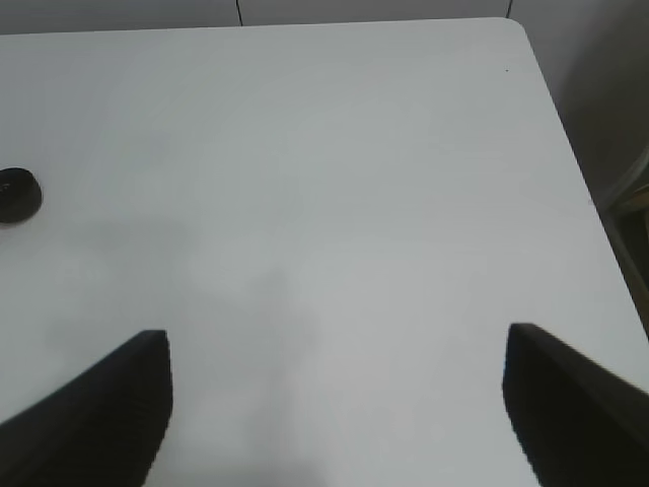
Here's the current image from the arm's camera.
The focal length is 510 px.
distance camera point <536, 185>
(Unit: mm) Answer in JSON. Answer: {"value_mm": 467}
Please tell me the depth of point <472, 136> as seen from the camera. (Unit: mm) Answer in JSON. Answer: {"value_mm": 504}
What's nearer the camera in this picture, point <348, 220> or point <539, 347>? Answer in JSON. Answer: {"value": "point <539, 347>"}
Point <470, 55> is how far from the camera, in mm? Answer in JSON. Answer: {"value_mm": 588}
